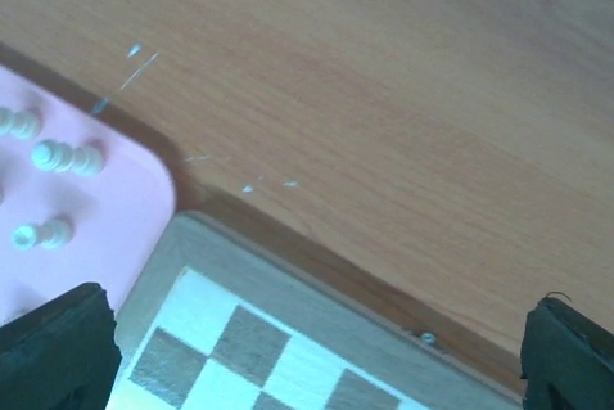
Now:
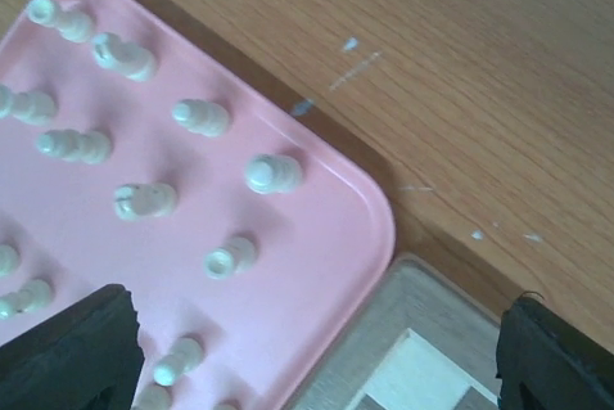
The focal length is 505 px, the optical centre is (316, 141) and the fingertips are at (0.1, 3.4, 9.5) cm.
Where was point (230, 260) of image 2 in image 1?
[34, 233]
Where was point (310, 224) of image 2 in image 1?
[113, 200]
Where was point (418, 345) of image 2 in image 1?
[193, 278]
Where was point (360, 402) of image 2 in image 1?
[153, 334]
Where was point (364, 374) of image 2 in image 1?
[153, 310]
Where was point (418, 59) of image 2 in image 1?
[187, 55]
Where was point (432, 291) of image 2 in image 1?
[201, 233]
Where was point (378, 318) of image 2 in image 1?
[160, 261]
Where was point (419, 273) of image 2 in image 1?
[189, 220]
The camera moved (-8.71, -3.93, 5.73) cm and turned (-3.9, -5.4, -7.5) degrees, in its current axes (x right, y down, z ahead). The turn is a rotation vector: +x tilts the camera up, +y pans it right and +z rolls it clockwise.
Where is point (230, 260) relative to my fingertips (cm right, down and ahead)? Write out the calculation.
In image 1: (34, 233)
Lens distortion: small
With the camera's turn undone = (34, 233) rotated by (3.9, 5.4, 7.5) degrees = (88, 162)
Shift in x = 88 - 230 = -142 px
Pixels from centre = 88 - 316 = -228 px
Depth = (focal length * move right - pixels from centre * move ahead) / shift = (505 * (-8.71) - (-228) * 5.73) / (-142) = (-4398.55 - (-1306.44)) / (-142) = -3092.11 / (-142) = 21.8 cm
Right of the camera = (x - centre x) * depth / focal length = (230 - 316) * 21.8 / 505 = -3.7 cm
Down from the camera = (y - centre y) * depth / focal length = (260 - 141) * 21.8 / 505 = 5.1 cm
From the fingertips = (right, down, depth) - fingertips = (-3.7, 5.1, 21.8) - (0.1, 3.4, 9.5) = (-3.8, 1.7, 12.3) cm
Between the fingers? no
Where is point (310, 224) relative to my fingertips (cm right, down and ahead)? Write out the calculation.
In image 1: (113, 200)
Lens distortion: small
With the camera's turn undone = (113, 200) rotated by (3.9, 5.4, 7.5) degrees = (163, 141)
Shift in x = 163 - 310 = -147 px
Pixels from centre = 163 - 316 = -153 px
Depth = (focal length * move right - pixels from centre * move ahead) / shift = (505 * (-8.71) - (-153) * 5.73) / (-147) = (-4398.55 - (-876.69)) / (-147) = -3521.86 / (-147) = 24.0 cm
Right of the camera = (x - centre x) * depth / focal length = (310 - 316) * 24.0 / 505 = -0.3 cm
Down from the camera = (y - centre y) * depth / focal length = (224 - 141) * 24.0 / 505 = 3.9 cm
From the fingertips = (right, down, depth) - fingertips = (-0.3, 3.9, 24.0) - (0.1, 3.4, 9.5) = (-0.4, 0.5, 14.5) cm
Between the fingers? no
